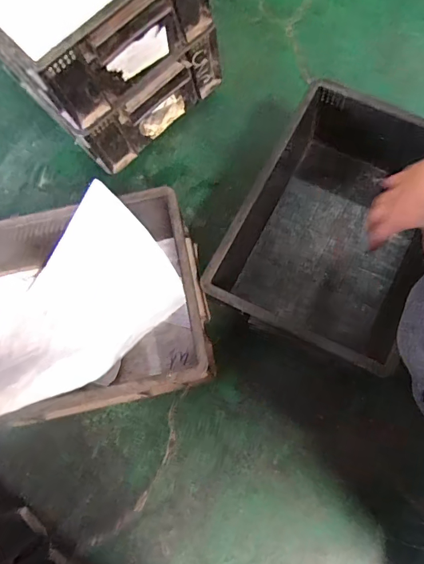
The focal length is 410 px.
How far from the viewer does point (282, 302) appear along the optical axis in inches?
23.03

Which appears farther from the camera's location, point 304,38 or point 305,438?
point 304,38

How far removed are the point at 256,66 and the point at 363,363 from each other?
0.541m

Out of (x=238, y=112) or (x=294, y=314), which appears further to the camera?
(x=238, y=112)

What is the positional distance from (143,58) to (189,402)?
0.459m

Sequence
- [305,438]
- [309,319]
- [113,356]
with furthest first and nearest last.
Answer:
1. [309,319]
2. [305,438]
3. [113,356]

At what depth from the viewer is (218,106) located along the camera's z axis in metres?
0.694

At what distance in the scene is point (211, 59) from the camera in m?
0.653

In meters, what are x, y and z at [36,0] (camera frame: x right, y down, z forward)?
(-0.260, -0.427, 0.692)

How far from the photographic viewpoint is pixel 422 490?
0.454m

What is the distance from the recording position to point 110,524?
0.529 metres

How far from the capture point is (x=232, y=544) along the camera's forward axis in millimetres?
499

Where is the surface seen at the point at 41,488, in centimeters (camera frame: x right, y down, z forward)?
(-22.1, 27.7, 55.2)

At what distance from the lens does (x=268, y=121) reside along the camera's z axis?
703 mm

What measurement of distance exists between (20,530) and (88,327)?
271 millimetres

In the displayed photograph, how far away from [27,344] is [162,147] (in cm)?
36.9

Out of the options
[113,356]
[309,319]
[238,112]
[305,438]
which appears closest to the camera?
[113,356]

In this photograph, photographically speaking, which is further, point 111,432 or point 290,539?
point 111,432

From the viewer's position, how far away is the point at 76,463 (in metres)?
0.563

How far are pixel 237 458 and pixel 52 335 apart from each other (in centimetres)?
29.0

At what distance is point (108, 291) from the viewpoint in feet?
1.719

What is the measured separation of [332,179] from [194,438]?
440 mm

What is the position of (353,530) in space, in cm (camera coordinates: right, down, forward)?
(18.1, 31.6, 48.0)
